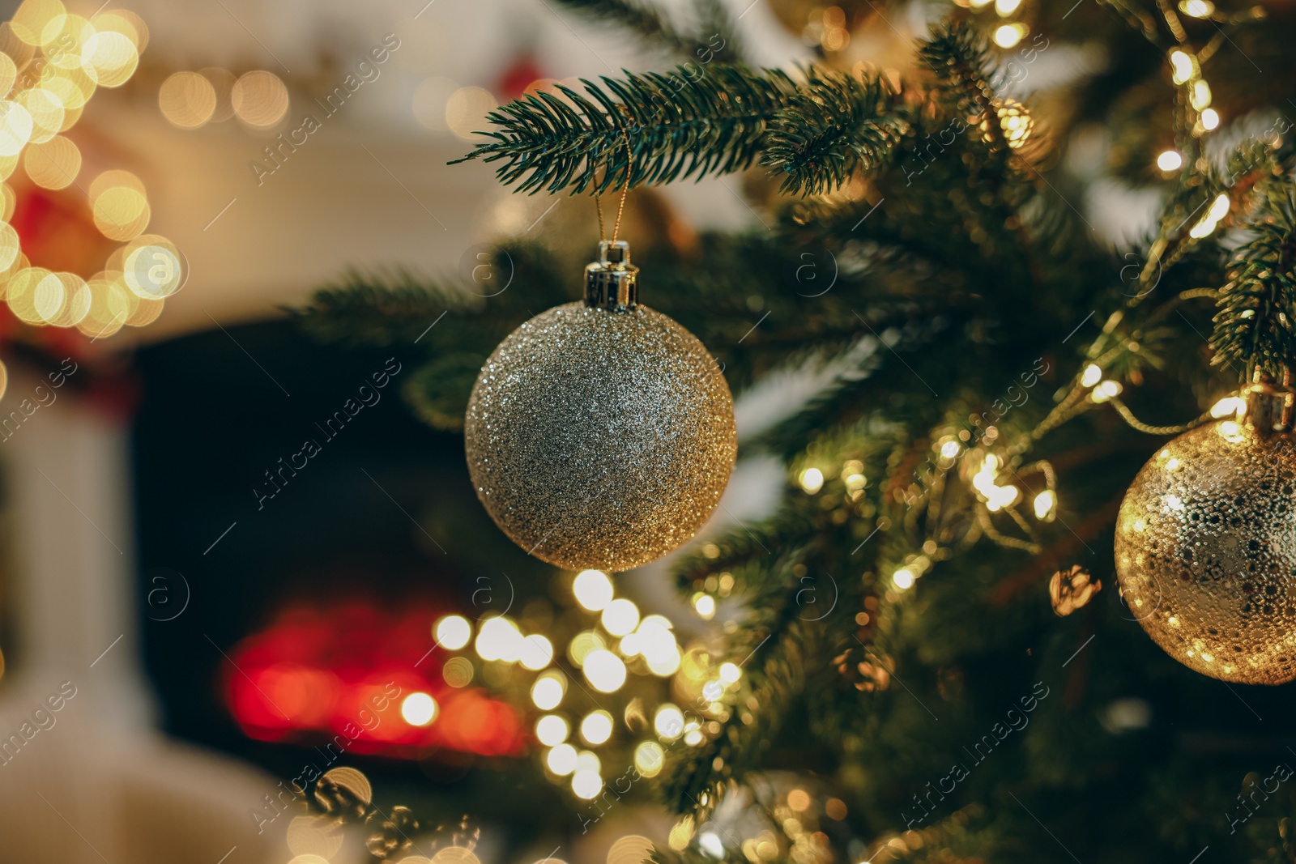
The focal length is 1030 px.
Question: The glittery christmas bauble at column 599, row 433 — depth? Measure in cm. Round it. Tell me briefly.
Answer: The depth is 22cm.

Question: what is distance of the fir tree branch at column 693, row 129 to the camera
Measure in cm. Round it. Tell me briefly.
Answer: Approximately 22cm.

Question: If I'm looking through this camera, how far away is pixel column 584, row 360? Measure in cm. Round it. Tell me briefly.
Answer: That's 23cm.

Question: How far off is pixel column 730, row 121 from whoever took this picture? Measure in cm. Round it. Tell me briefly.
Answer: About 23cm.

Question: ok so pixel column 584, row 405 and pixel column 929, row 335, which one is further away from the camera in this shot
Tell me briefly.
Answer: Pixel column 929, row 335, it's more distant.

